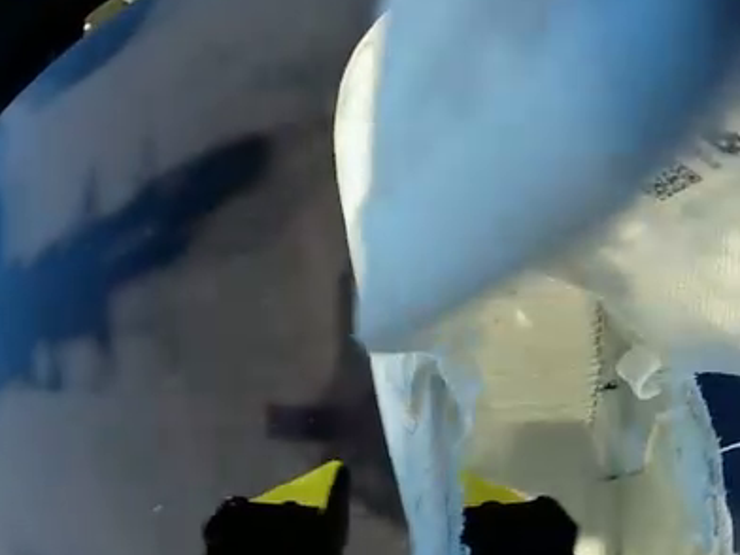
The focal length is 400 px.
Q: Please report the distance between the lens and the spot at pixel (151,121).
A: The depth is 21.3 cm.
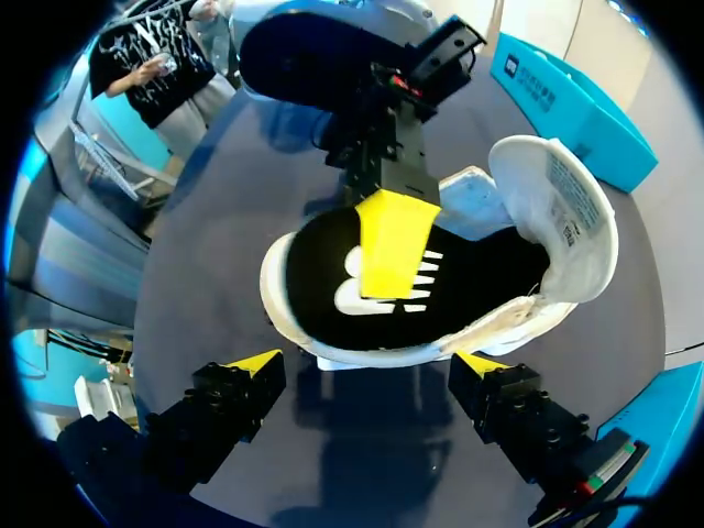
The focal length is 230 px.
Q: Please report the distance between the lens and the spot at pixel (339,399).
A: The depth is 17.4 cm.
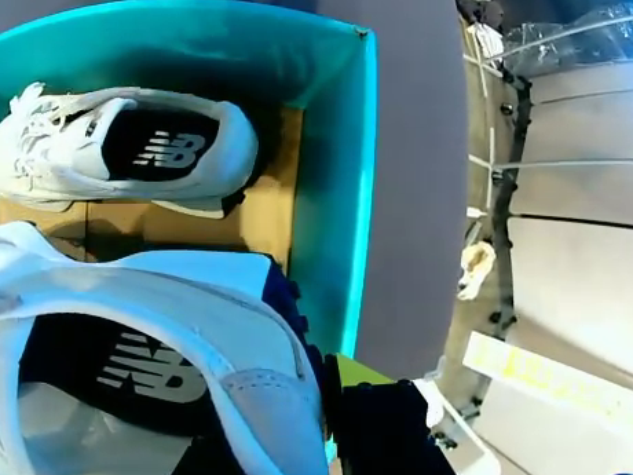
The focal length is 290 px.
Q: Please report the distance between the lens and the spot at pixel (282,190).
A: The depth is 27.8 cm.
